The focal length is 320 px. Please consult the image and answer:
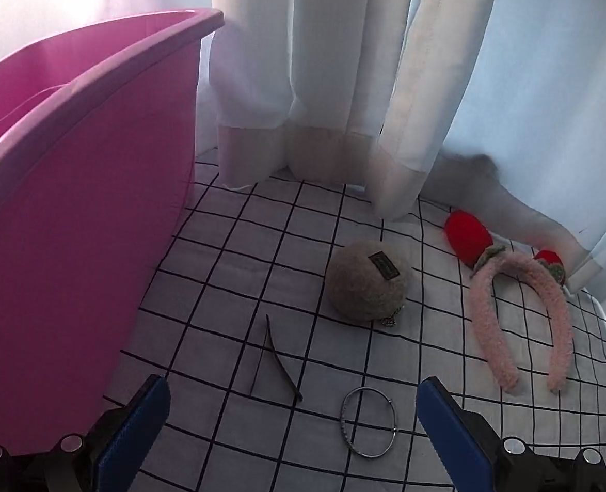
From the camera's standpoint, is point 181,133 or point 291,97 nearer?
point 181,133

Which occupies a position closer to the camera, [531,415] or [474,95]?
[531,415]

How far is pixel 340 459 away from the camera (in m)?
0.176

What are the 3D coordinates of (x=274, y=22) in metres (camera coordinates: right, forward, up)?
(-0.022, 0.220, 0.191)

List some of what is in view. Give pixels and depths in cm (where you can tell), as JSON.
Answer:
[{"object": "small label", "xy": [385, 265], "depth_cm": 23.7}, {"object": "large pink plastic bin", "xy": [36, 234], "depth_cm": 9.0}, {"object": "thin silver bangle", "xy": [369, 423]}, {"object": "dark hair clip", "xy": [276, 361], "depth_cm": 21.7}]

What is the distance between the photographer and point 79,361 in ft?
0.454

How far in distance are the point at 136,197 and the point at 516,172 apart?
364 millimetres

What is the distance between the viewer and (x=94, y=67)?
91 millimetres

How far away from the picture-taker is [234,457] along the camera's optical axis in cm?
16.8

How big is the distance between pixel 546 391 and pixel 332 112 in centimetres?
35.3

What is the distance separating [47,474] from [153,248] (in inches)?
8.11

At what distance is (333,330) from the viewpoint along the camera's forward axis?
24.0cm

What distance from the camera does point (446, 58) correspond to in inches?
7.73

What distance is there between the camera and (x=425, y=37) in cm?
20.0

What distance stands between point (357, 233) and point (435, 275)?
0.290 ft

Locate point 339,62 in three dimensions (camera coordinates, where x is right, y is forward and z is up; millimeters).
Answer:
(34, 253, 167)

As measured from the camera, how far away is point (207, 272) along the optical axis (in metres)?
0.256

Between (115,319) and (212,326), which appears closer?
(115,319)
